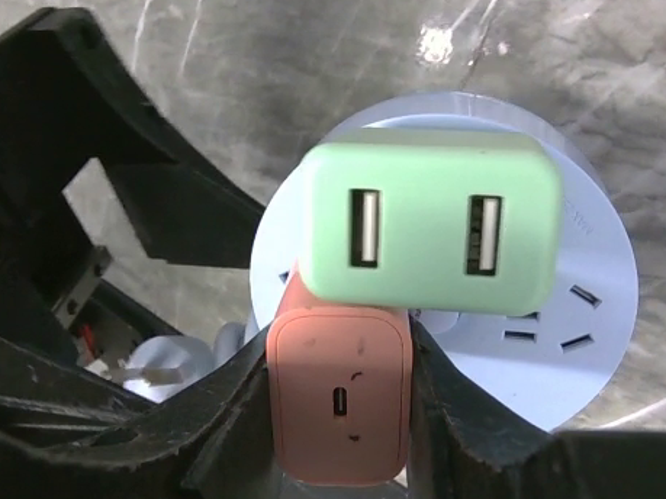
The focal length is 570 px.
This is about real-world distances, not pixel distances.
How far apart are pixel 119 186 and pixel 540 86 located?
159 mm

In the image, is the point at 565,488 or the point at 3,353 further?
the point at 3,353

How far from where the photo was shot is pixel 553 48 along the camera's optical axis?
18.3 cm

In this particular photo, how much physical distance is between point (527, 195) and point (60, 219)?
0.187 meters

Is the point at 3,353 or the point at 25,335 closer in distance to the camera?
the point at 3,353

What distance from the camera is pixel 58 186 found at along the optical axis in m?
0.201

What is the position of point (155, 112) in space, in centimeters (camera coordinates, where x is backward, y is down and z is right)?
(-21.3, -5.0, -6.5)

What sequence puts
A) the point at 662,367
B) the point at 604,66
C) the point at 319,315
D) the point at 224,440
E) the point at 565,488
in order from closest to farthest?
the point at 565,488 → the point at 224,440 → the point at 319,315 → the point at 604,66 → the point at 662,367

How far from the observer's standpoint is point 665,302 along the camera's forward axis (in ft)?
0.652

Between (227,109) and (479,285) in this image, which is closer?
(479,285)

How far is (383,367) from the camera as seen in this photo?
0.105 m

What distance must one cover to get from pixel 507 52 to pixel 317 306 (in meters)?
0.133

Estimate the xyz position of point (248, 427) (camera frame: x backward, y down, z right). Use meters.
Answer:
(-0.079, 0.025, -0.012)

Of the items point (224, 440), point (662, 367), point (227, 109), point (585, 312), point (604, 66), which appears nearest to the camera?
point (224, 440)

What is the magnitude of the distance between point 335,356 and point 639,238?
141 mm

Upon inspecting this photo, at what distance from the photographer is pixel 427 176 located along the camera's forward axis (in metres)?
0.084

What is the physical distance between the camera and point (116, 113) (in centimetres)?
19.9

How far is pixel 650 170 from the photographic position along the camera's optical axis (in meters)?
0.182

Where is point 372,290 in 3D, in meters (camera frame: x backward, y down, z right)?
(-0.092, 0.007, 0.006)

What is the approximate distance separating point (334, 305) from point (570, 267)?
6.1cm

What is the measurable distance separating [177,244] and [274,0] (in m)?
0.107

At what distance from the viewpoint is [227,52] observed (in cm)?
26.4

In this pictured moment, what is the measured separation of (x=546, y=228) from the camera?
0.273 ft
